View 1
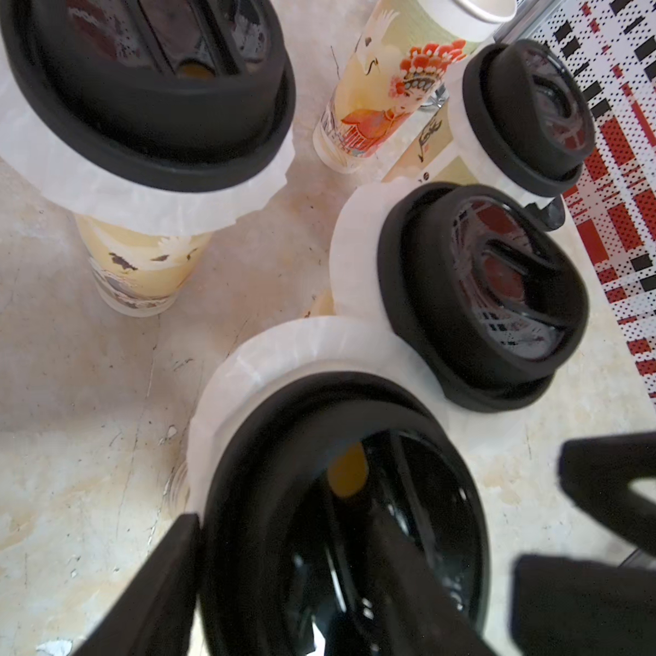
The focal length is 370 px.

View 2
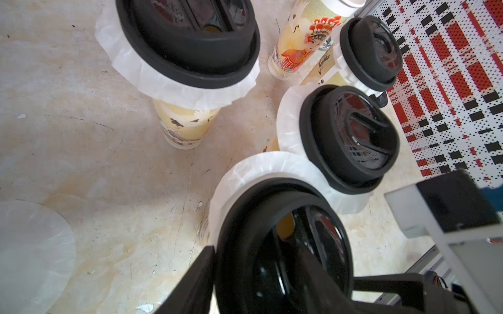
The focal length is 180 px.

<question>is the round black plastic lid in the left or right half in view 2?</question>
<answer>Right.</answer>
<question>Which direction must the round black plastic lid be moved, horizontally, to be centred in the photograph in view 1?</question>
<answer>Left.</answer>
